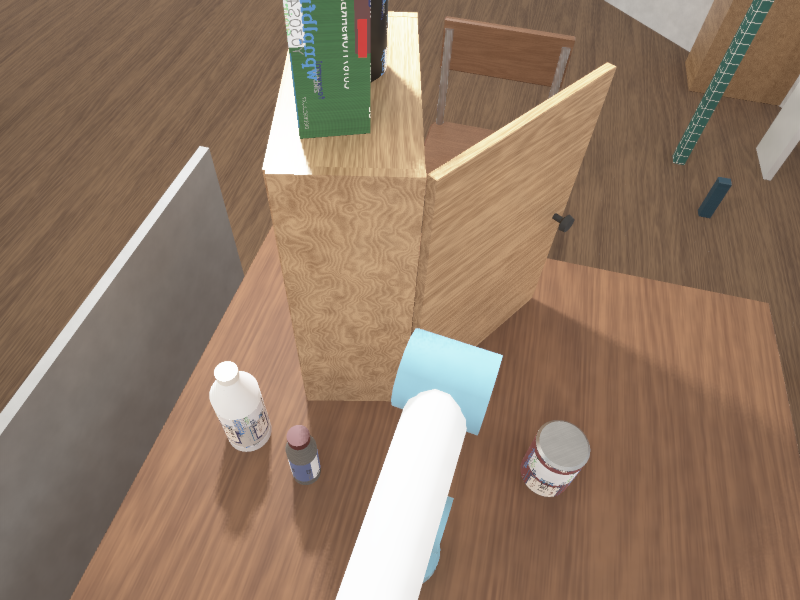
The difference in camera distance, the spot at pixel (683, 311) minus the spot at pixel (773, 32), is -179.5 centimetres.
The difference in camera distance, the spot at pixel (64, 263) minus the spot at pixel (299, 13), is 175.8 centimetres.
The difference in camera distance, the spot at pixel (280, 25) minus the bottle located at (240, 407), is 268.6 centimetres.
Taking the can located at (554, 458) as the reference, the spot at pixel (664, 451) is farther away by 13.0 centimetres.
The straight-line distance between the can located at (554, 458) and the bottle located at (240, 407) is 42.5 centimetres.
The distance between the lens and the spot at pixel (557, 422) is 78.9 centimetres.
